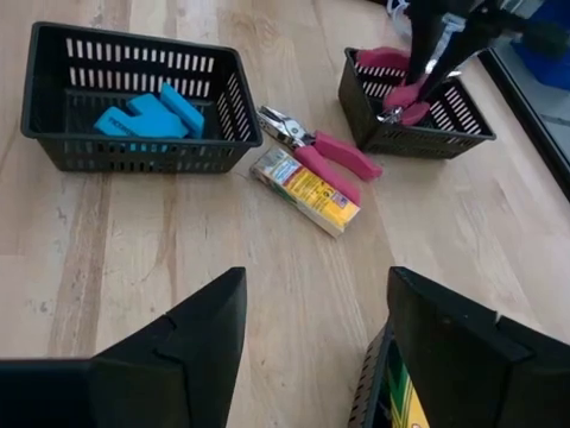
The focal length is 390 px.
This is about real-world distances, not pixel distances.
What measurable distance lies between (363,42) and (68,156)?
0.43m

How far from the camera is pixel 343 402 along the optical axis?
259 millimetres

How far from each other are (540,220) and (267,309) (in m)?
0.36

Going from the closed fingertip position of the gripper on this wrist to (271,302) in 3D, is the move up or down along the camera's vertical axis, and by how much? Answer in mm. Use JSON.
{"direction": "down", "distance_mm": 45}

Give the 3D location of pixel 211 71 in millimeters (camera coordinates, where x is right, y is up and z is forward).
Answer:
(-65, 126, 344)

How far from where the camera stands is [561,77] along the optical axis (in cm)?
259.0

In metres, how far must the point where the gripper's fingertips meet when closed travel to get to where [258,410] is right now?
0.17

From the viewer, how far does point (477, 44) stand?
0.34 metres

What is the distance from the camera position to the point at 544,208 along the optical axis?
46.9 centimetres

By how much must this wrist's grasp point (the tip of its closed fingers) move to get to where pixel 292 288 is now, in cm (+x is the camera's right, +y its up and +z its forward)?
(-0.4, -3.7, 18.4)

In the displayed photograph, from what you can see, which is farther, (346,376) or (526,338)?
(346,376)

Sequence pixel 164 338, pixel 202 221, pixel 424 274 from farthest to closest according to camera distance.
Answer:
pixel 424 274, pixel 202 221, pixel 164 338

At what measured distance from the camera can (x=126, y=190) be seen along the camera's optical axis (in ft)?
0.95

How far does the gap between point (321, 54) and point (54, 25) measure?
302 millimetres

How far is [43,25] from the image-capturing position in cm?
27.6

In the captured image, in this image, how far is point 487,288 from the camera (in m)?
0.36

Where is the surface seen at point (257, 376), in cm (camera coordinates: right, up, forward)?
(-1.8, -10.5, 25.0)

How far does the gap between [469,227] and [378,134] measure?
0.14 metres

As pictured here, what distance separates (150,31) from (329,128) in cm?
21.2

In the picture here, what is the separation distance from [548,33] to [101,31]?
34.2 centimetres

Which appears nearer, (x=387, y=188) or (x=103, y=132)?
(x=103, y=132)

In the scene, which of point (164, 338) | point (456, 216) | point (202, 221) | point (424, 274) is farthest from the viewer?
point (456, 216)

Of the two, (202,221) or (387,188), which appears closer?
(202,221)

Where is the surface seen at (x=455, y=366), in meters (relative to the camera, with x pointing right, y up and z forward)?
(0.032, -0.029, 0.073)

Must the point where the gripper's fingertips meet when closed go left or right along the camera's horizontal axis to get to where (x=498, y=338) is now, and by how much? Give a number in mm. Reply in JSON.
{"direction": "right", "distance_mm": 27}

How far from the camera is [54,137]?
0.770ft

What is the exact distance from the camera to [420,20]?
341 millimetres
